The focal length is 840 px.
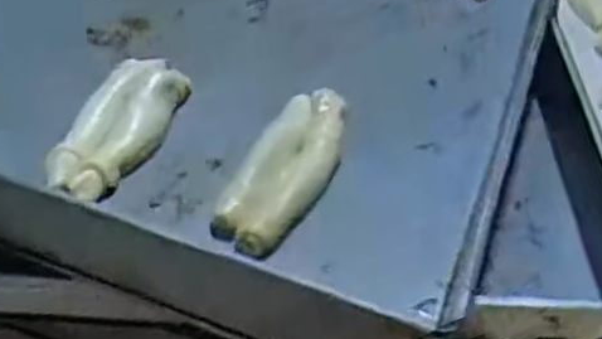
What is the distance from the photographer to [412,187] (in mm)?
427

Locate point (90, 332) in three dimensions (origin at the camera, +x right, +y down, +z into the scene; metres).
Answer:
(-0.110, 0.085, 0.437)

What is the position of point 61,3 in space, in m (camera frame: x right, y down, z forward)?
(-0.145, -0.100, 0.507)

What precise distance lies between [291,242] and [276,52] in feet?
0.472

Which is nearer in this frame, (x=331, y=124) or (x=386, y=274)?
(x=386, y=274)

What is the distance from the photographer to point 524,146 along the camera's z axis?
1.686ft

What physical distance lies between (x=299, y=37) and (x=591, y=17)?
359mm

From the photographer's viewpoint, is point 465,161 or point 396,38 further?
point 396,38

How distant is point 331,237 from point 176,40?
0.545 ft

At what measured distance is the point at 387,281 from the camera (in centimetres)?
37.7

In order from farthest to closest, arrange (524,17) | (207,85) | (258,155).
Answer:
(524,17) > (207,85) > (258,155)

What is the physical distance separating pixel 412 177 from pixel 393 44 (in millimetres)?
115

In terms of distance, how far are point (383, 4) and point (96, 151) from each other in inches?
8.83

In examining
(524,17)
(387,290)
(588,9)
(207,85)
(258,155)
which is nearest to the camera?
(387,290)

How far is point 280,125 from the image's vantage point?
0.435 m

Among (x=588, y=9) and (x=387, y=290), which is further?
(x=588, y=9)

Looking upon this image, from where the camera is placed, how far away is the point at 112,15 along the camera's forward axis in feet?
1.651

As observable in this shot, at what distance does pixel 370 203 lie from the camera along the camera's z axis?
1.395 ft

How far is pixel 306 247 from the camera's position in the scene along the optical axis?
0.406 metres

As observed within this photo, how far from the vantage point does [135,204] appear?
406 mm

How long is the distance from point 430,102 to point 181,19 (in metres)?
0.157

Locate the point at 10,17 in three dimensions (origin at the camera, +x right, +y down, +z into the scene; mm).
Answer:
(-171, -90, 493)

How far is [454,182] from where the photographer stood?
422mm
